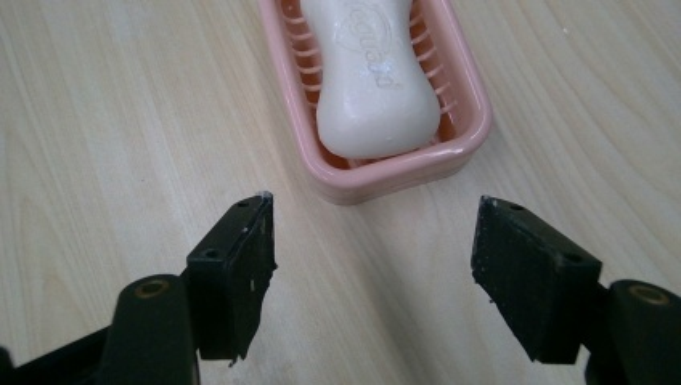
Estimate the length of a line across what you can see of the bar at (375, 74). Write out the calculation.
Real size ≈ 3.9 cm
Edges: (322, 83), (420, 68)
Size in the image = √((420 − 322)² + (83 − 68)²) = 99 px
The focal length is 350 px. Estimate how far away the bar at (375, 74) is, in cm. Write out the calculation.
Distance from the camera = focal length × real size ÷ size in the image = 350 × 3.9 ÷ 99 = 13.8 cm
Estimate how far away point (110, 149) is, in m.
0.183
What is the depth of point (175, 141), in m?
0.183
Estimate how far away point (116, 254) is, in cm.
17.3
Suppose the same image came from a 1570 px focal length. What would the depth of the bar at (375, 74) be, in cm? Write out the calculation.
Distance from the camera = focal length × real size ÷ size in the image = 1570 × 3.9 ÷ 99 = 61.8 cm
